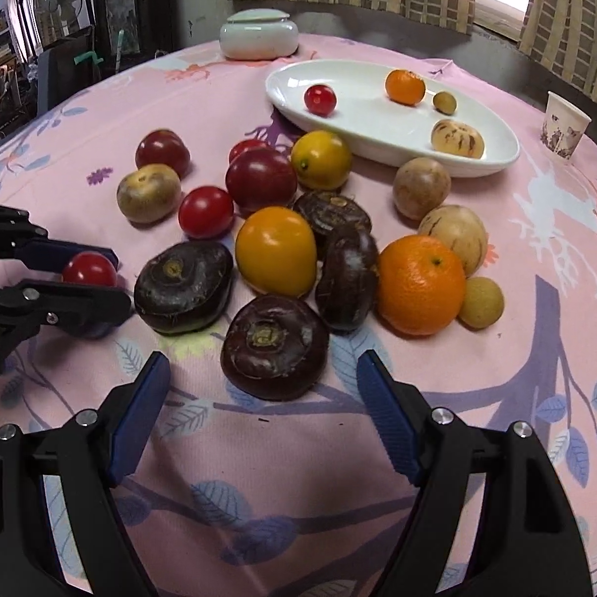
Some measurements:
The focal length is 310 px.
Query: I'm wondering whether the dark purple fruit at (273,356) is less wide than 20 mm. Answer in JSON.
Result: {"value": false}
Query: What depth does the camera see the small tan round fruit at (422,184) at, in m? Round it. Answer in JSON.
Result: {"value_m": 0.15}
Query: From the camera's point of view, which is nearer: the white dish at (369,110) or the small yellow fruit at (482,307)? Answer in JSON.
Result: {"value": "small yellow fruit"}
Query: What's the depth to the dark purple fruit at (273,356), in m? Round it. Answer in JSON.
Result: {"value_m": 0.11}
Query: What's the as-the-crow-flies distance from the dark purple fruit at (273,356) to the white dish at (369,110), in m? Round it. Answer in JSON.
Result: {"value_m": 0.27}
